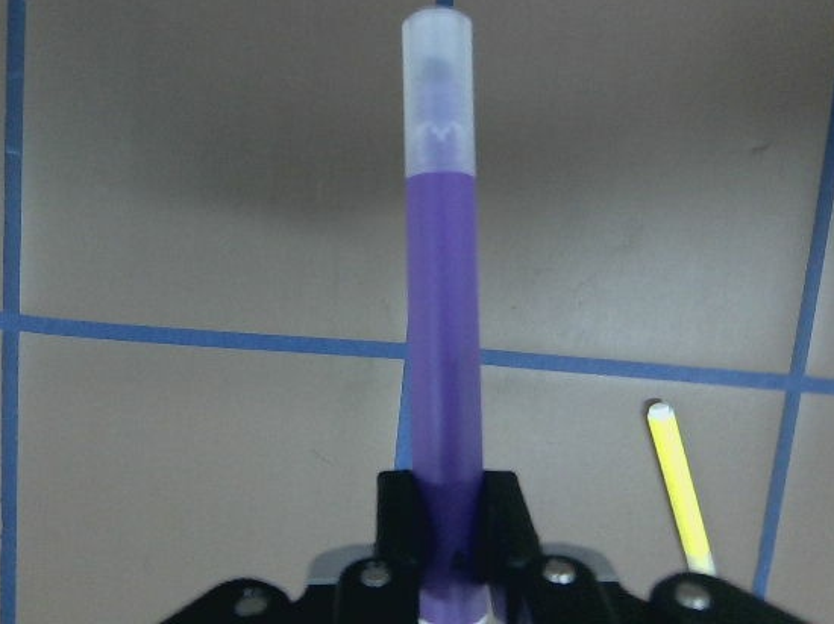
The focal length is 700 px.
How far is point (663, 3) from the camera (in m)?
0.405
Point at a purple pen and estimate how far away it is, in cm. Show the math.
Pixel: (437, 34)
Opposite edges: (407, 316), (476, 315)
Size in pixels = √((476 − 407)² + (316 − 315)²) = 69 px
True size ≈ 1.5 cm
Distance = focal length × true size ÷ size in pixels = 700 × 1.5 ÷ 69 = 15.2 cm
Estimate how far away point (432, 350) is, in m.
0.153
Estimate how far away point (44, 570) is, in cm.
43.8
